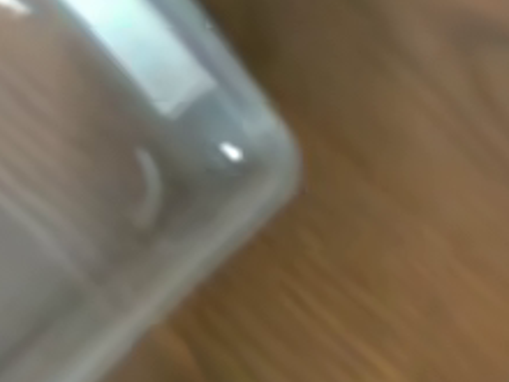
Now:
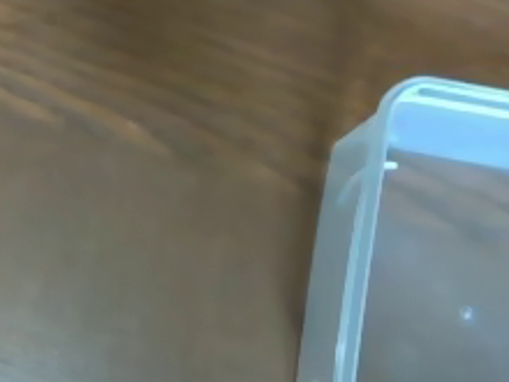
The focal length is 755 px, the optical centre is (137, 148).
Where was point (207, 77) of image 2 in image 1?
[273, 324]
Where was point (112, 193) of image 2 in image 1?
out of view
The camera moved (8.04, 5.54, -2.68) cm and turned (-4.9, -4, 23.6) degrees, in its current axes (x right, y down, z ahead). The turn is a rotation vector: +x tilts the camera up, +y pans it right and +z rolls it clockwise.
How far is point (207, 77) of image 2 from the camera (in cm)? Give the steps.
In image 1: (273, 324)
Lens distortion: small
Corrected for the turn = (273, 324) rotated by (4.9, 4, -23.6) degrees = (371, 182)
Disparity in x = 371 - 207 = 164 px
Pixels from centre = 371 - 137 = 234 px
Depth = (focal length * move right - pixels from centre * move ahead) / disparity = (755 * 8.04 - 234 * (-2.68)) / 164 = (6070.2 - (-627.12)) / 164 = 6697.32 / 164 = 40.8 cm
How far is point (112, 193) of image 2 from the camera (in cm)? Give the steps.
In image 1: out of view, so can't triangulate
Depth by eye: about 39.1 cm
